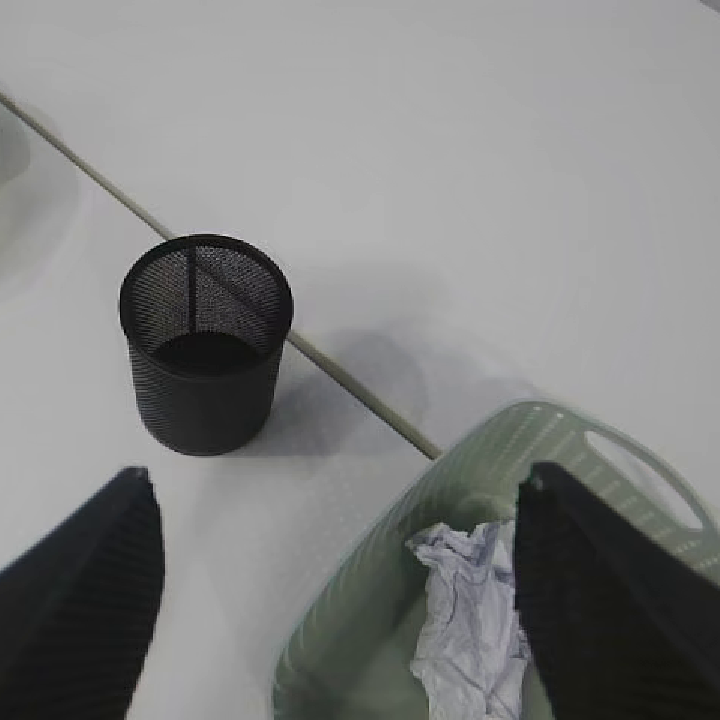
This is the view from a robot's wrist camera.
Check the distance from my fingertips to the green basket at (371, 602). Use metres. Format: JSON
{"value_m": 0.272}
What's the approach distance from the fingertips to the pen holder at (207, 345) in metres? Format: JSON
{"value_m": 0.302}
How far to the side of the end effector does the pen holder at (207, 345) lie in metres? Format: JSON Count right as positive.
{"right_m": -0.072}
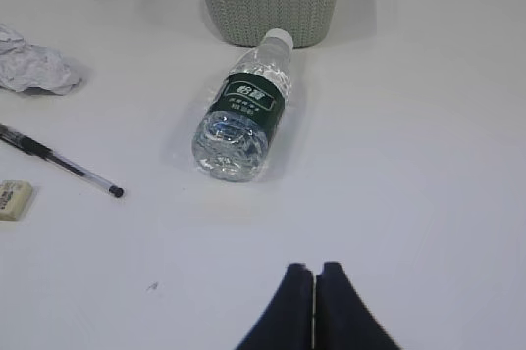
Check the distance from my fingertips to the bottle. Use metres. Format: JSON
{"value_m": 0.294}
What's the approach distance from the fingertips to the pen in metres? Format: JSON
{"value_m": 0.299}
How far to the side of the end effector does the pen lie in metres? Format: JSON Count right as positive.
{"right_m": -0.215}
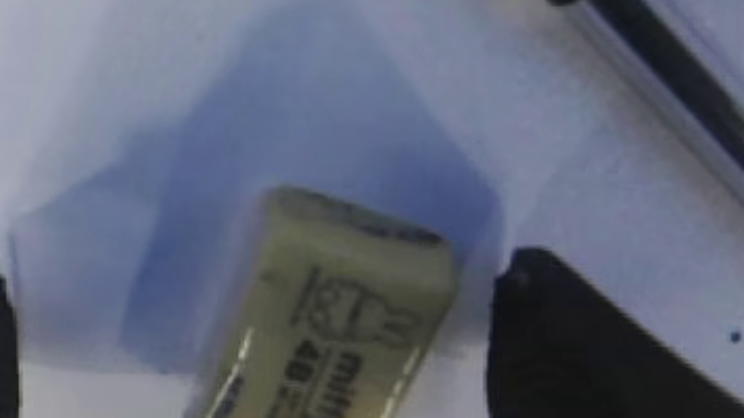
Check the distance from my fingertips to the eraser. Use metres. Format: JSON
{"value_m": 0.012}
